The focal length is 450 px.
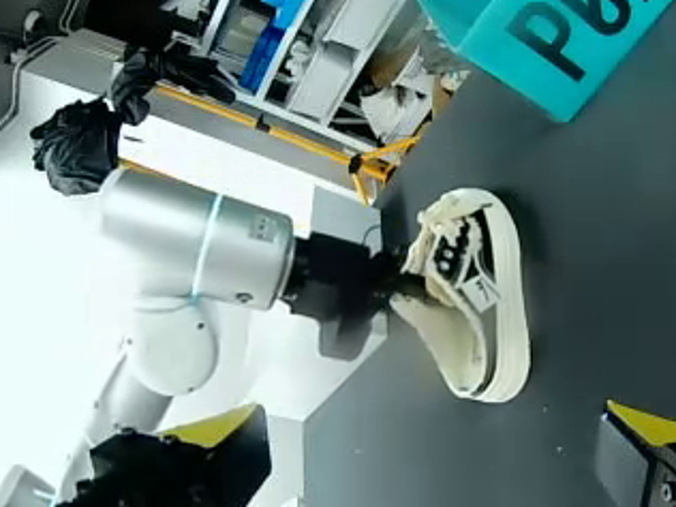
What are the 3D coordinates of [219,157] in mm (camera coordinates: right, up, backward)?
(-675, 525, -2418)

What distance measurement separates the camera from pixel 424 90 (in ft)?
8.041

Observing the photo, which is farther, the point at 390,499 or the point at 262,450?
the point at 390,499

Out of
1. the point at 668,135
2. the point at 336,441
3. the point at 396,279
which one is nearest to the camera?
the point at 668,135

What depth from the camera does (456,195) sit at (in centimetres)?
49.7

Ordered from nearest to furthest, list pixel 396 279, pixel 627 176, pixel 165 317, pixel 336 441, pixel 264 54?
pixel 627 176
pixel 165 317
pixel 396 279
pixel 336 441
pixel 264 54

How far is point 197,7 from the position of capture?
10.215 feet

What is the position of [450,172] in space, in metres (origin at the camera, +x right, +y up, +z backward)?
(0.165, 0.122, -0.651)

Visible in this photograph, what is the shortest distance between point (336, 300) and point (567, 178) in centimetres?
26.0

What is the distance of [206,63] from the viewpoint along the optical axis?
2141 mm

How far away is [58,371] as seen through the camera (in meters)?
1.475

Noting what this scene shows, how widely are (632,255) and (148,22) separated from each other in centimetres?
354.9

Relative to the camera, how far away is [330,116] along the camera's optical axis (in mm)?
2582

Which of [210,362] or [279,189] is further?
[279,189]

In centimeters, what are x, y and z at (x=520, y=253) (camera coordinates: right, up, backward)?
(19.0, 0.0, -44.4)

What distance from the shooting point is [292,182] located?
2.541 m

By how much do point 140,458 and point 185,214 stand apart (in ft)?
1.050

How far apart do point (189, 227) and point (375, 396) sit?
1.310 ft

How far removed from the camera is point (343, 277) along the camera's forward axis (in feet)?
1.389

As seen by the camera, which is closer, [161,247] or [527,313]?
[161,247]

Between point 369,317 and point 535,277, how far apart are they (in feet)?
0.554

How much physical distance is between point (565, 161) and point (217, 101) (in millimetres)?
2178

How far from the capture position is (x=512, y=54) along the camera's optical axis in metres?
0.380
